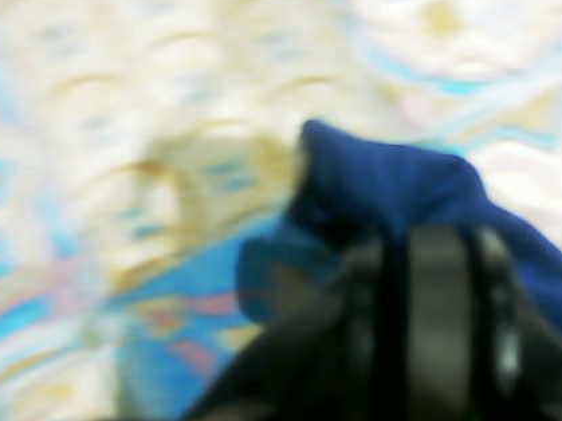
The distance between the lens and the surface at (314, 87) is 0.22m.
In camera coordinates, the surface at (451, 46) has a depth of 0.22m.
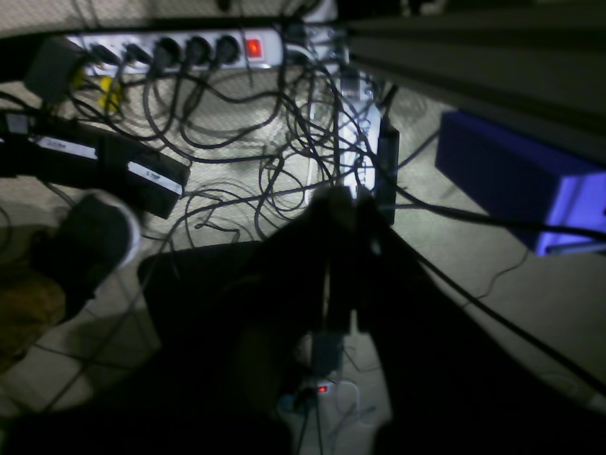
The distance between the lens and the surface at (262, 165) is 0.67m.
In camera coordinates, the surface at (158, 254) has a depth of 0.76m.
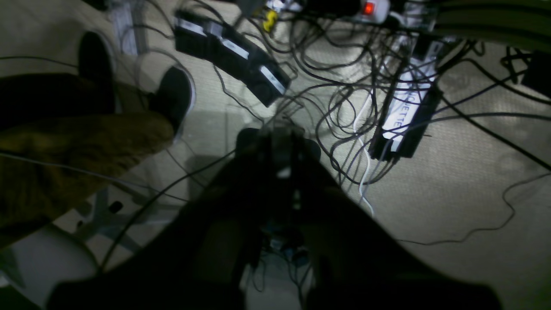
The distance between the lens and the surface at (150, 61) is 0.72m.
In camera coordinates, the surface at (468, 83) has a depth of 0.61m.
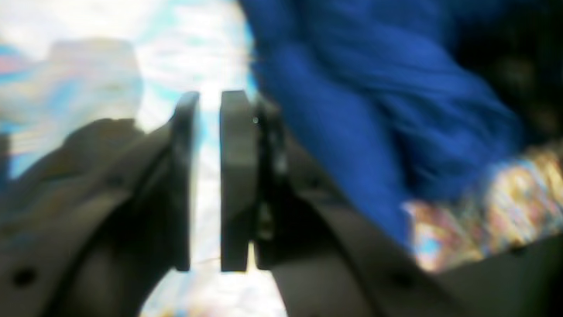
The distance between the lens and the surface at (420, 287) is 0.07m.
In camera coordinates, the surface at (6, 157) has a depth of 0.16m.
